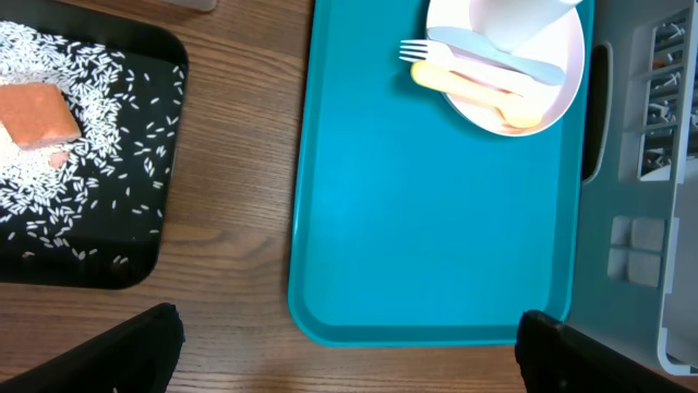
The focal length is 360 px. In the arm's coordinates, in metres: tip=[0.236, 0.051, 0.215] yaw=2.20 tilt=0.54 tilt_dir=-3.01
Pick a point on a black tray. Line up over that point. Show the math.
Black tray: at (112, 230)
Where the gripper would land: (279, 237)
Offset right in the picture ~ -0.129 m
Offset up in the picture ~ 0.008 m
Picture right, in the arm's axes = (cos(yaw), sin(yaw)) = (cos(2.20), sin(2.20)) = (-0.589, 0.808)
Picture up, in the arm's axes = (-sin(yaw), cos(yaw)) = (-0.808, -0.589)
Move = offset right * picture right + offset up * picture up = -0.129 * (-0.589, 0.808) + 0.008 * (-0.808, -0.589) = (0.070, -0.109) m
Target = tip + move = (0.236, 0.051) + (0.070, -0.109) = (0.306, -0.058) m
Distance to move = sqrt(0.070**2 + (-0.109)**2) = 0.130 m
Lined up before moving (within 0.02 m)? 0.130 >= 0.02, so no
